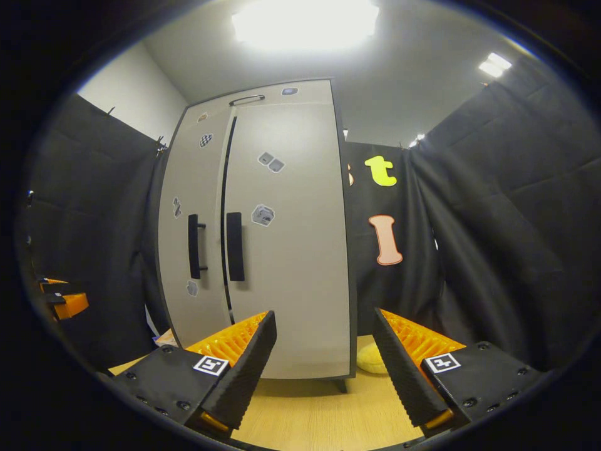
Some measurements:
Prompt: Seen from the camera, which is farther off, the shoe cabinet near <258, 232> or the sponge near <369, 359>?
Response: The sponge

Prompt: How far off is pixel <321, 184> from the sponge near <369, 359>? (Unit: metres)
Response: 0.608 m

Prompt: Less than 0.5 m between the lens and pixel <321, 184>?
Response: Yes

